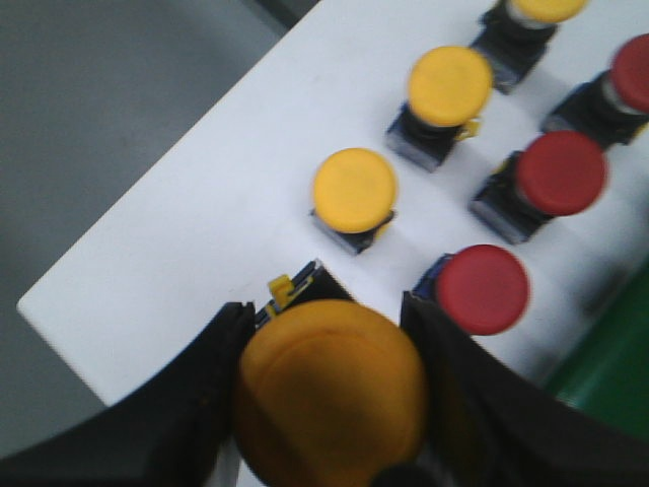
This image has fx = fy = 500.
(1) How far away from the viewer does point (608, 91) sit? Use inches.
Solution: Approximately 9.1 inches.
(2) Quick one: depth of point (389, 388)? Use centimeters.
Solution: Approximately 9.5 centimeters.
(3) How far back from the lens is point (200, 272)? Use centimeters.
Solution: Approximately 28.6 centimeters.
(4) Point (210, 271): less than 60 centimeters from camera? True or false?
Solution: True.
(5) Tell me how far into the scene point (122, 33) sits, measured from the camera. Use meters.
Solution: Approximately 1.116 meters.
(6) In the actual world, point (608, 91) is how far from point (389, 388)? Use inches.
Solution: Approximately 8.0 inches.
